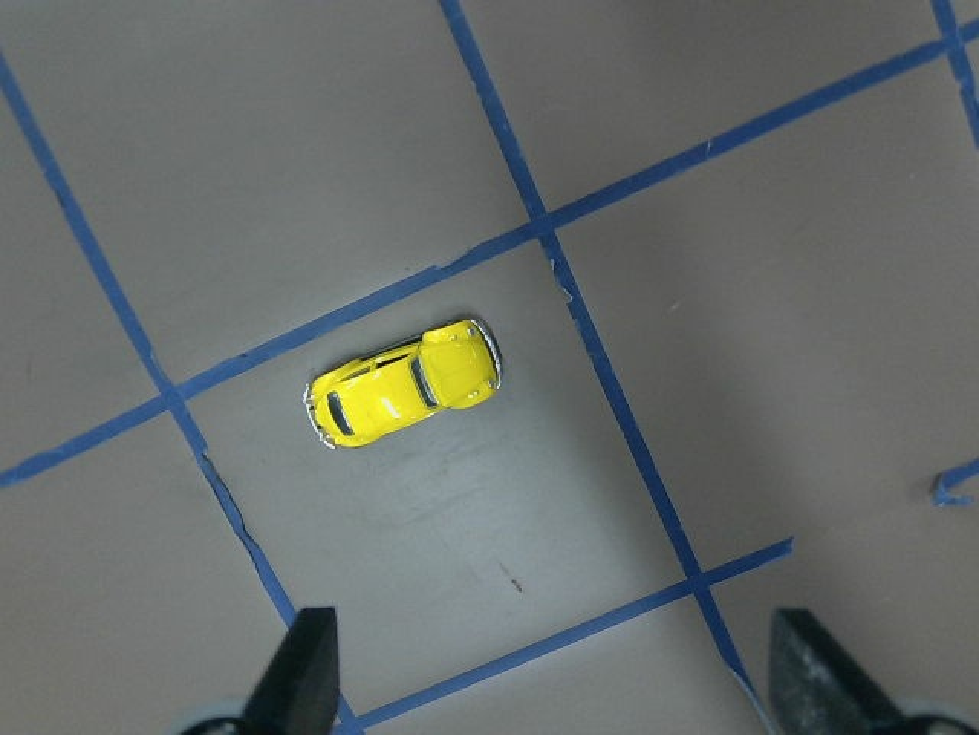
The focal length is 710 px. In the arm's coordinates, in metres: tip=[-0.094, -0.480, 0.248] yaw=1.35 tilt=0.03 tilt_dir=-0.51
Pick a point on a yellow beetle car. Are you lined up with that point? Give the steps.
Yellow beetle car: at (378, 394)
Where the gripper would land: (521, 402)
Offset right in the image ≈ -0.078 m
Offset up in the image ≈ 0.014 m
Image right, in the arm's axes = (cos(yaw), sin(yaw)) = (cos(1.35), sin(1.35)) = (0.219, 0.976)
Image up, in the arm's axes = (-sin(yaw), cos(yaw)) = (-0.976, 0.219)
Move = offset right · image right + offset up · image up = -0.078 · (0.219, 0.976) + 0.014 · (-0.976, 0.219) = (-0.031, -0.073) m
New position = tip + move = (-0.094, -0.480) + (-0.031, -0.073) = (-0.125, -0.553) m
Length of the move = √((-0.031)² + (-0.073)²) = 0.079 m
Lined up (within 0.02 m)? 0.079 ≥ 0.02, so no
